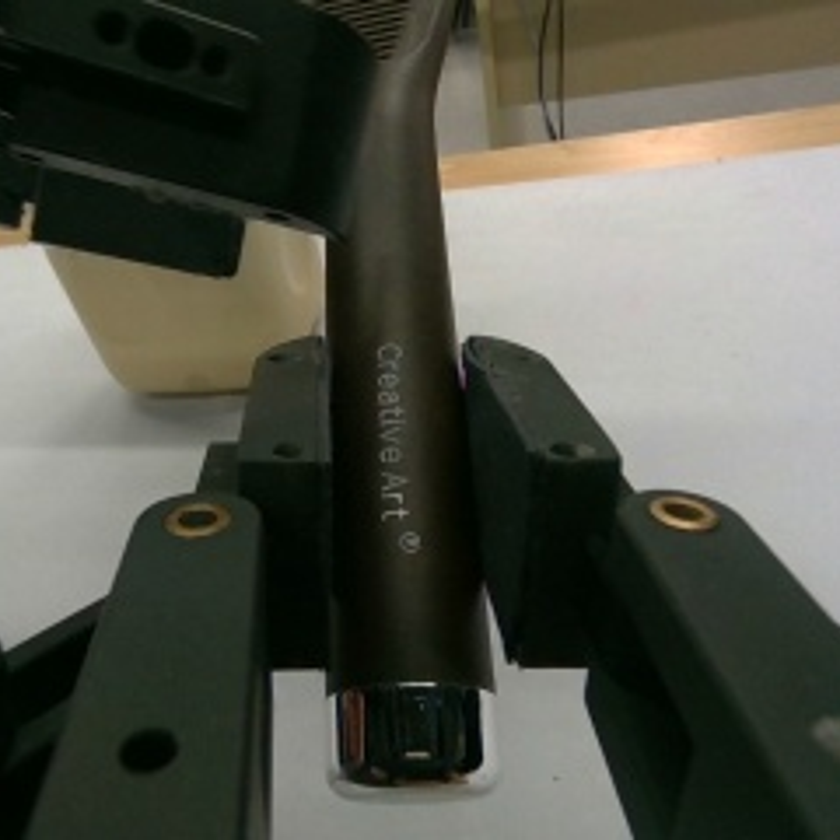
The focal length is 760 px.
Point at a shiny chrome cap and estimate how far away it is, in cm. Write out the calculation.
Position in the image: (411, 729)
Edges: (334, 740), (491, 740)
Apparent size = 491 - 334 = 157 px
True size ≈ 1.6 cm
Distance = focal length × true size / apparent size = 760 × 1.6 / 157 = 7.7 cm
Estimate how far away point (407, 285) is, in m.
0.09
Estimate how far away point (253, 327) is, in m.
0.27
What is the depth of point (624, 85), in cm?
140.0
